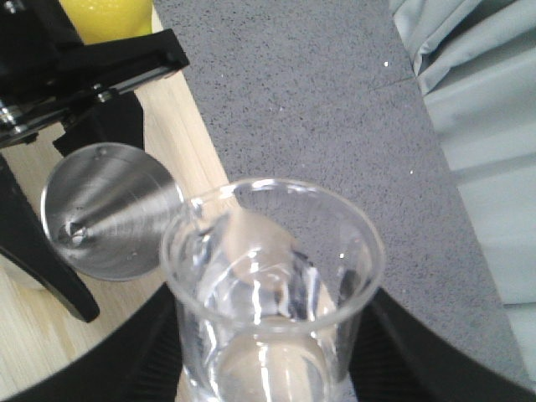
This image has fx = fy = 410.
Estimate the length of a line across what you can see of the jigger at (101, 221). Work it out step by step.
Physical size ≈ 4.4 cm
Edges: (82, 272), (132, 146)
Apparent size = √((132 - 82)² + (272 - 146)²) = 136 px
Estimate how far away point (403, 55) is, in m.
0.522
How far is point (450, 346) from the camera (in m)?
0.079
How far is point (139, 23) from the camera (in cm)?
25.0
